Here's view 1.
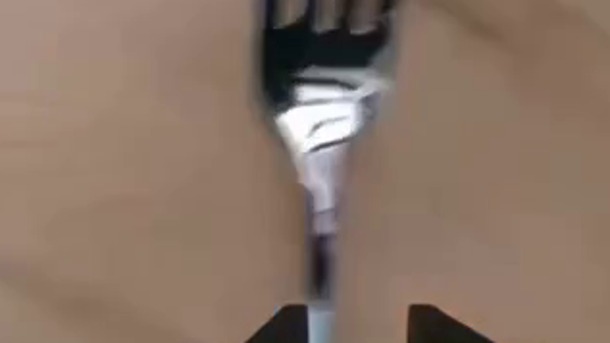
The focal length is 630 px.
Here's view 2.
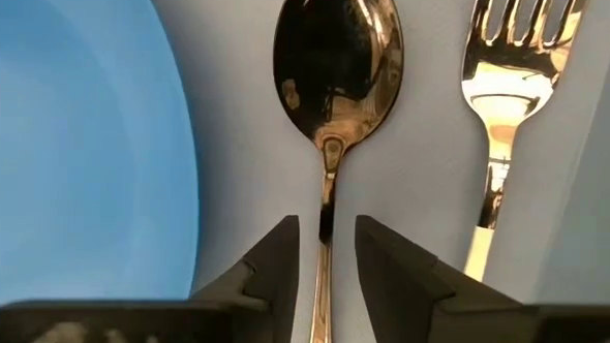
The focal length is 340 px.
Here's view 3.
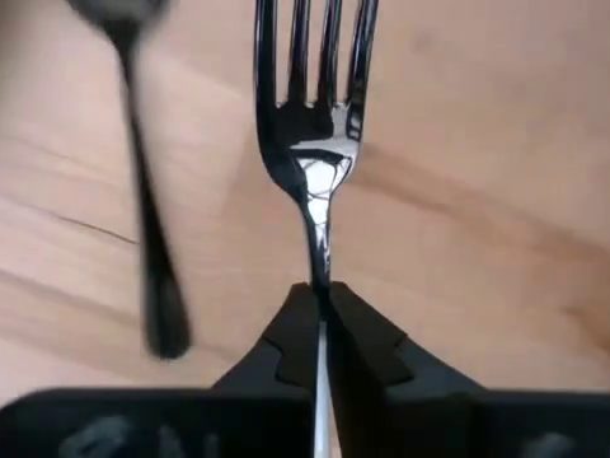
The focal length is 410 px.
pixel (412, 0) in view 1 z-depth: 119 mm.
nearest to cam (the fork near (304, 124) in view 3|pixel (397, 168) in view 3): The fork near (304, 124) in view 3.
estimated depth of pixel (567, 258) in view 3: 178 mm.
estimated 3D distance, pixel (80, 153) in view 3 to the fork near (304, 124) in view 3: 88 mm.
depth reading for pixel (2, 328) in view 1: 119 mm.
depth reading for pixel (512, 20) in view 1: 123 mm.
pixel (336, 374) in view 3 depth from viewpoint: 88 mm.
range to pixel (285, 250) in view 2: 78 mm.
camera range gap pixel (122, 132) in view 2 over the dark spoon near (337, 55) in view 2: 28 mm.
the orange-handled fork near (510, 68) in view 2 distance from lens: 96 mm.
